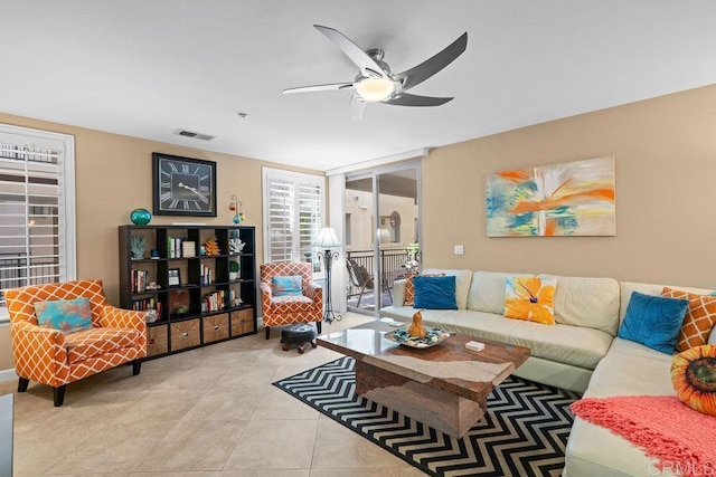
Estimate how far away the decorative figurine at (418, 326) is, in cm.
262.5
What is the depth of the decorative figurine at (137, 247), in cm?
380.8
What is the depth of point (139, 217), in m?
3.805
